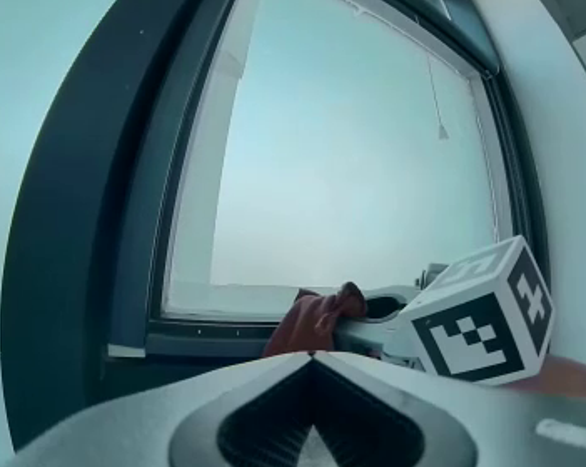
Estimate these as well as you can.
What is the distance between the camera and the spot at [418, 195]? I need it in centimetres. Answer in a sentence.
The range from the camera to the spot at [418, 195] is 46.5 cm.
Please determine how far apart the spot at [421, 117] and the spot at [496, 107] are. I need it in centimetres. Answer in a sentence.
The spot at [496, 107] lies at a distance from the spot at [421, 117] of about 36.3 cm.
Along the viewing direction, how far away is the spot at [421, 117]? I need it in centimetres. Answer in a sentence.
In this image, the depth of the spot at [421, 117] is roughly 51.7 cm.
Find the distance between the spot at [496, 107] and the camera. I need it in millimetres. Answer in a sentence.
The spot at [496, 107] is at a depth of 602 mm.
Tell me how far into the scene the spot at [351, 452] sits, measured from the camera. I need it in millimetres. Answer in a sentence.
The spot at [351, 452] lies at roughly 79 mm from the camera.
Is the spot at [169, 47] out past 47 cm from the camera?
No
